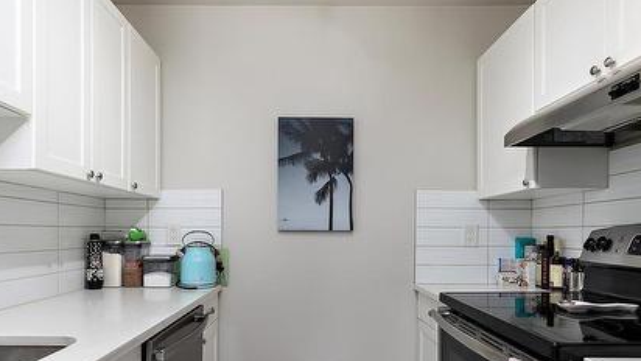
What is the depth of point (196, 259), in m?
2.135
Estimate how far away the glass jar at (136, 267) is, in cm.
220.9
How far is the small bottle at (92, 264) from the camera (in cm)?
211.5
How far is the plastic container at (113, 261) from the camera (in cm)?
217.6
